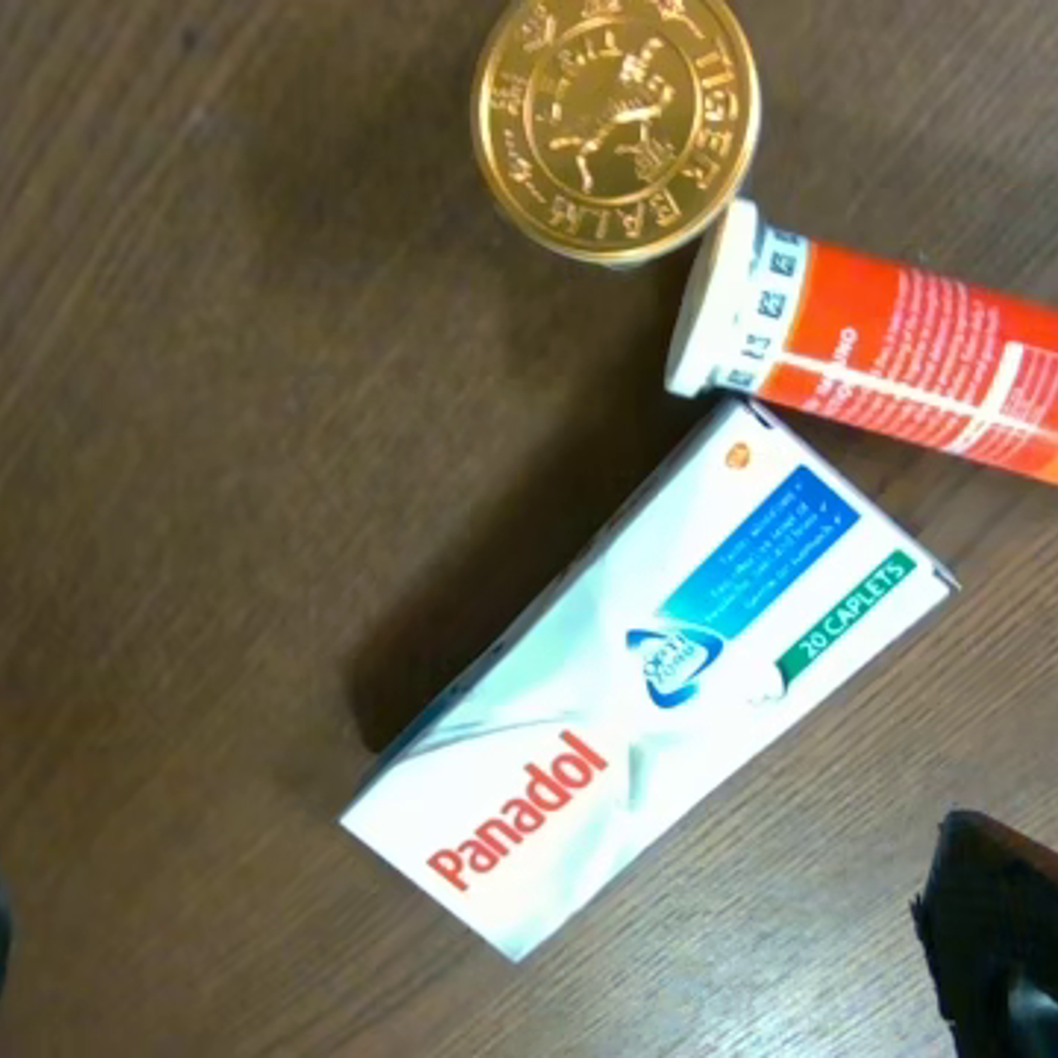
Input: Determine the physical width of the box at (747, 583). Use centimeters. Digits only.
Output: 5.0
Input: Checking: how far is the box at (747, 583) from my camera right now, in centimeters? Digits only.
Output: 17.3
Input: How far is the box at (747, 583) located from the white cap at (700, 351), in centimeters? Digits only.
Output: 4.3
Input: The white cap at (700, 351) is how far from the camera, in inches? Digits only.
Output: 6.3
